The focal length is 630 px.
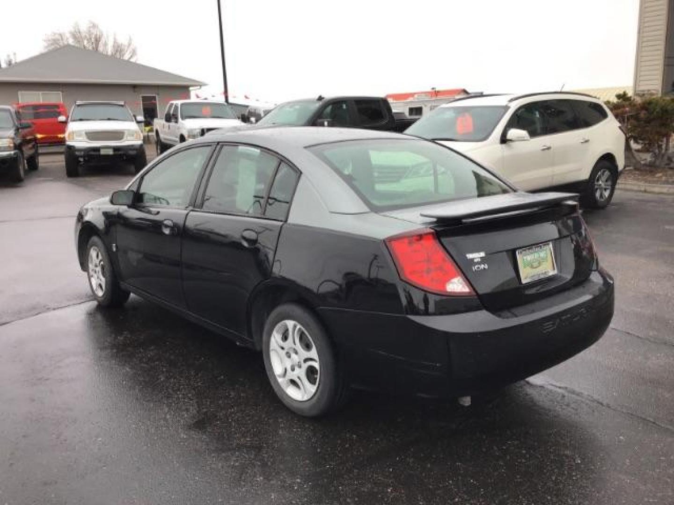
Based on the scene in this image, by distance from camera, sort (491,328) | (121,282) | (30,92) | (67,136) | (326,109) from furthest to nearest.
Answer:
(30,92)
(67,136)
(326,109)
(121,282)
(491,328)

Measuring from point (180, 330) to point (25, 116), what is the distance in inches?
977

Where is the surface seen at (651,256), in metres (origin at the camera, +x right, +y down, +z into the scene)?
(3.44, 0.05, 6.88)

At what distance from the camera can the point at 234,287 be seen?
375 cm

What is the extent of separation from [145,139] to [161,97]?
28.0 feet

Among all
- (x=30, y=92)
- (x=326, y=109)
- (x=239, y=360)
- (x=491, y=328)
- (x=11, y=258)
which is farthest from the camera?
(x=30, y=92)

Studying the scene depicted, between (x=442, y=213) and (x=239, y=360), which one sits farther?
(x=239, y=360)

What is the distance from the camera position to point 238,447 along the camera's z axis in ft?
10.5

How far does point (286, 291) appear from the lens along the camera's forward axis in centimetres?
343

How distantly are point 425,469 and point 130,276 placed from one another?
2950mm

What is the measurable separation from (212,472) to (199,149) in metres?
2.31

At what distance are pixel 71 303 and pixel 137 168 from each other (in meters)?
11.9

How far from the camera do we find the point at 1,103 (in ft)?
106

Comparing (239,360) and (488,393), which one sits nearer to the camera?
(488,393)

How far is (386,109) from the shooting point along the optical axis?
14398 mm

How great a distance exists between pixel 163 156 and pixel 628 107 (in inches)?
434

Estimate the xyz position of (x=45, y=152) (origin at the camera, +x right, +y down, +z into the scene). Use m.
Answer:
(-11.93, -4.08, 25.73)

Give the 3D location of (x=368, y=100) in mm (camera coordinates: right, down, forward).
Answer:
(706, -3392, 14062)

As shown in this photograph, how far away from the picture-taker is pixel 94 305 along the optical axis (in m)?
5.66

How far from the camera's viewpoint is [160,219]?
4434mm

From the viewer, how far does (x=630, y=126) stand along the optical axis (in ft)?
41.9

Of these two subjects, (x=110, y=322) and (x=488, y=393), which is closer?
(x=488, y=393)

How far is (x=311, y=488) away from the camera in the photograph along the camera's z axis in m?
2.82
